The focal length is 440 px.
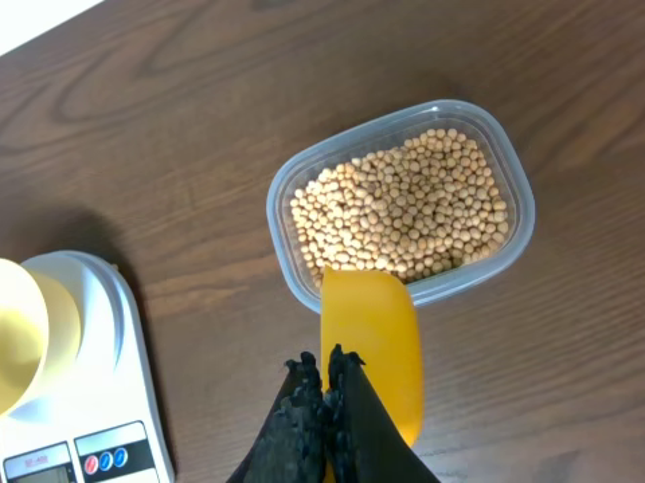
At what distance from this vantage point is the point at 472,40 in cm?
35.9

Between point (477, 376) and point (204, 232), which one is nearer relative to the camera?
point (477, 376)

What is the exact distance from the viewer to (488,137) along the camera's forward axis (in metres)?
0.277

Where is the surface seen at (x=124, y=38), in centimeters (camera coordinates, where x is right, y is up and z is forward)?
(-20.5, 21.0, 44.2)

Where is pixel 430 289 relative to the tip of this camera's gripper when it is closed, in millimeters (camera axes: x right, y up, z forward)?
(67, 6, 169)

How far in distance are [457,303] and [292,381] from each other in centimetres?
26.5

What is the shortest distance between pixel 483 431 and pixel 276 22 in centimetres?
38.5

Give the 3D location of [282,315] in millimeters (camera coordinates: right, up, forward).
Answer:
(-32, -60, 352)

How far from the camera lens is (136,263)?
392 mm

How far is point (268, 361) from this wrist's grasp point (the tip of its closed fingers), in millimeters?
264

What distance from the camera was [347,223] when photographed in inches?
11.68

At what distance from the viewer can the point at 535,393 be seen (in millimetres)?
302

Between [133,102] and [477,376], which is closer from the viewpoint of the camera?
[477,376]

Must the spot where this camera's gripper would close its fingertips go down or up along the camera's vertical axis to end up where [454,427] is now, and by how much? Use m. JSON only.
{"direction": "down", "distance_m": 0.097}

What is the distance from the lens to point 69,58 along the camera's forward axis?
0.454 m

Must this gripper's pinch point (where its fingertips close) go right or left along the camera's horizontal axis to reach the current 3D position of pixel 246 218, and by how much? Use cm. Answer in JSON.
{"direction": "left", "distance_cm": 6.3}

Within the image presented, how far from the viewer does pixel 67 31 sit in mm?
461

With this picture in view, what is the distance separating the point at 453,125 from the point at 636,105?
151 millimetres

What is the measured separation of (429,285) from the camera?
10.42 inches

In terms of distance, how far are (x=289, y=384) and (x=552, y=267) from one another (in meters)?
0.289

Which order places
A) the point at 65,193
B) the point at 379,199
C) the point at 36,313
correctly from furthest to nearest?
the point at 65,193
the point at 36,313
the point at 379,199

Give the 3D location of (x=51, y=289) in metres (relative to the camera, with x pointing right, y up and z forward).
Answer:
(-0.205, -0.036, 0.324)

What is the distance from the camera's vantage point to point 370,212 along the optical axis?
293 mm

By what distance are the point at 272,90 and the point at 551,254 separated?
0.876 feet

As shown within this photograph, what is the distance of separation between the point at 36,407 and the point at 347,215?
0.302 metres

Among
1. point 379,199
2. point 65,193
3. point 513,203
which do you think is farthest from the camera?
point 65,193

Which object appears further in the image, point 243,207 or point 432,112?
point 243,207
